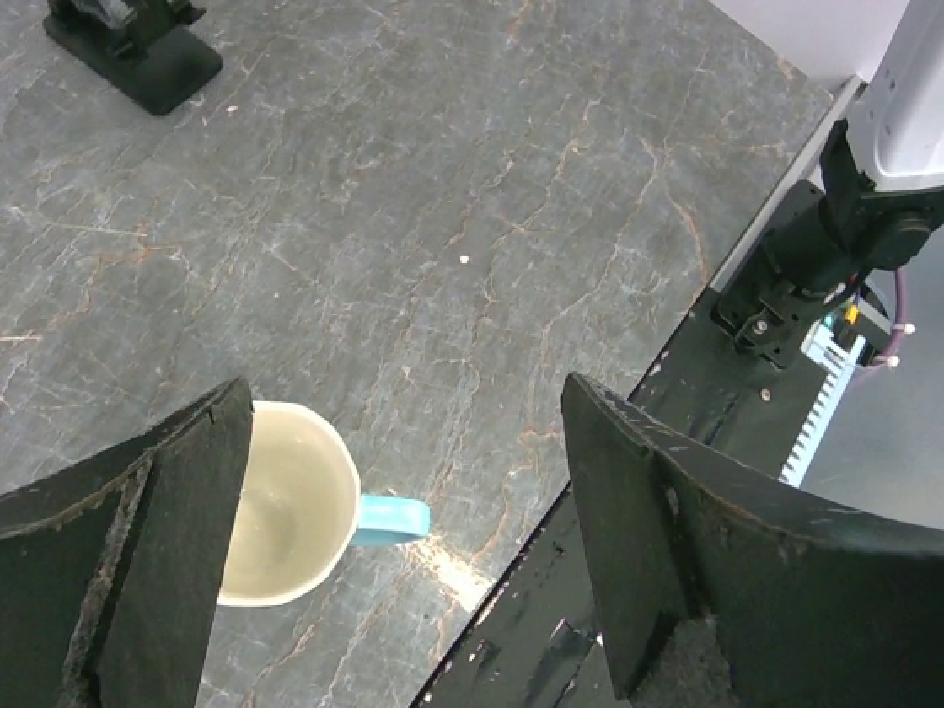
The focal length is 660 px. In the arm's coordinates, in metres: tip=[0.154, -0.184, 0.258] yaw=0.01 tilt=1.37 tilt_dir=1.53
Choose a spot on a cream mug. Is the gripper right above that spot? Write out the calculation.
Cream mug: at (305, 509)
Where the gripper would land: (329, 515)
Gap right in the image ≈ -0.008 m
Gap up in the image ≈ 0.010 m
Image right, in the arm's axes = (cos(yaw), sin(yaw)) = (cos(0.01), sin(0.01)) = (1.000, 0.010)
Image up, in the arm's axes = (-sin(yaw), cos(yaw)) = (-0.010, 1.000)
Move = gap right × image right + gap up × image up = -0.008 × (1.000, 0.010) + 0.010 × (-0.010, 1.000) = (-0.008, 0.010) m
Goal = tip + move = (0.154, -0.184) + (-0.008, 0.010) = (0.146, -0.174) m
Distance to move = √((-0.008)² + 0.010²) = 0.013 m
Lined up (within 0.02 m)? 0.013 < 0.02, so yes
